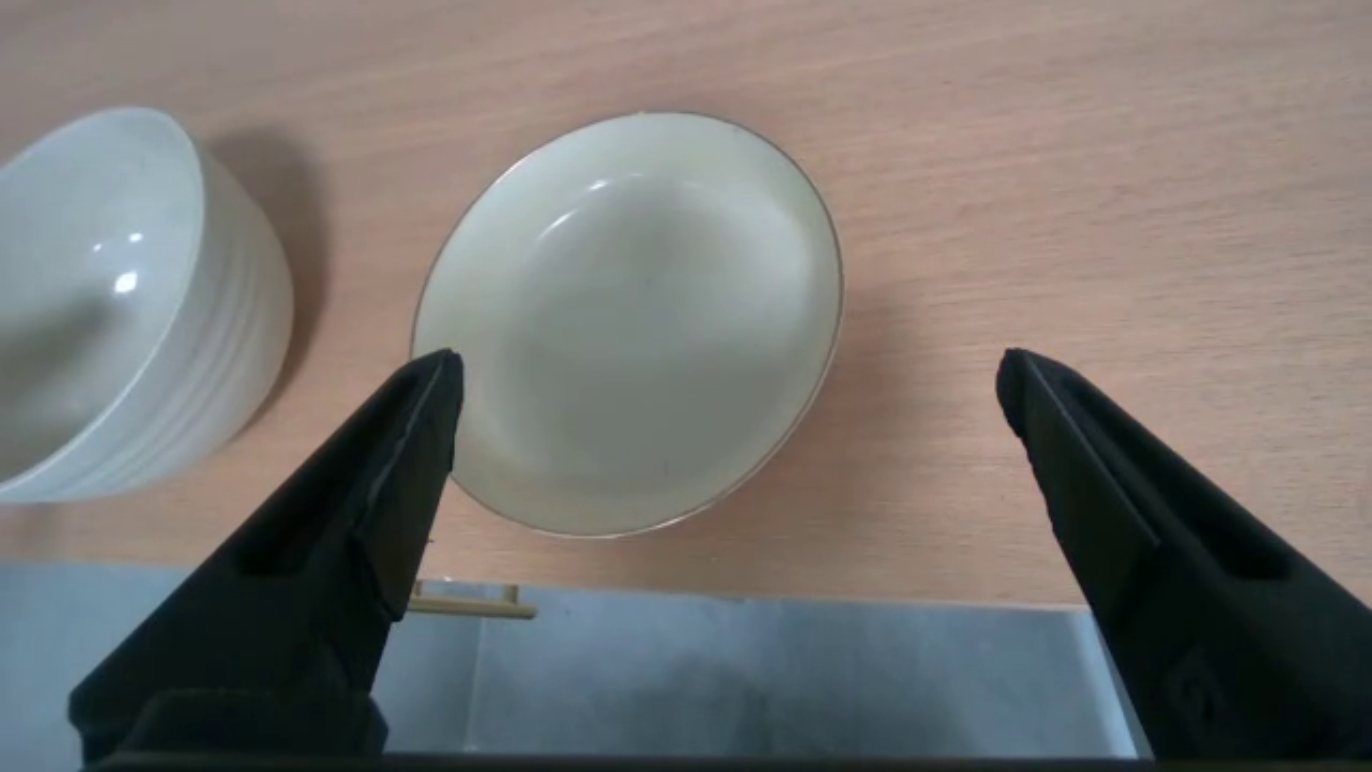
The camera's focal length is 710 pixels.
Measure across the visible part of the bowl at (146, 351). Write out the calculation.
Actual size ≈ 13.9 cm
Endpoints: (146, 108), (146, 483)
Size in pixels = 483 − 108 = 375 px
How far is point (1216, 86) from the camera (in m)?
0.235
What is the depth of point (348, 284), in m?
0.313
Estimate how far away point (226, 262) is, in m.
0.237
